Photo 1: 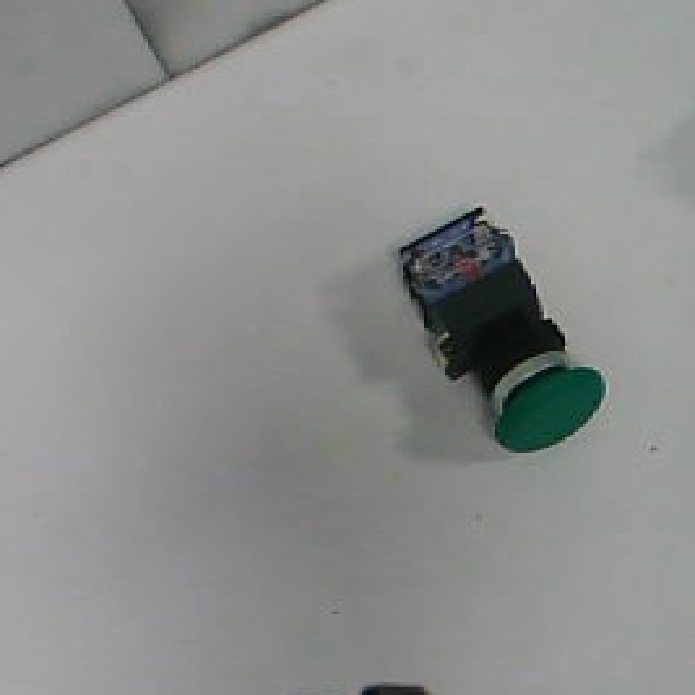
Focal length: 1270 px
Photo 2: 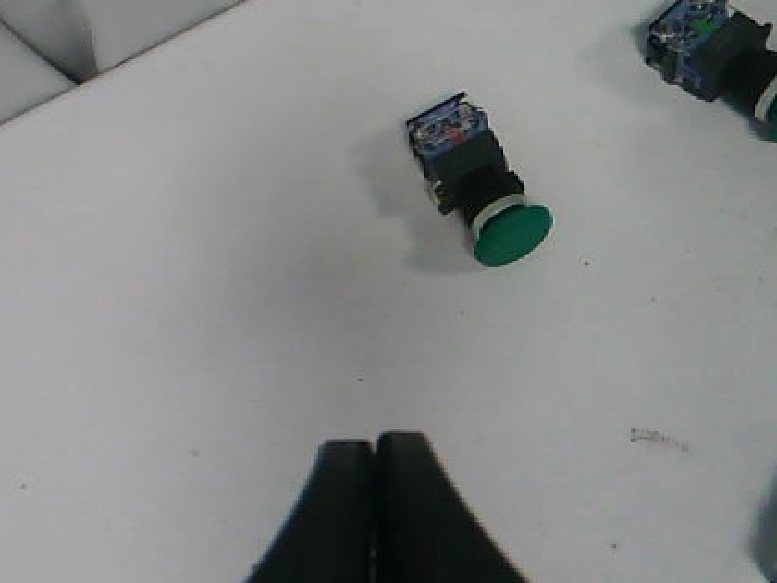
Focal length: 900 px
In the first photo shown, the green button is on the right.
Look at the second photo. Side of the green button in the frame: right.
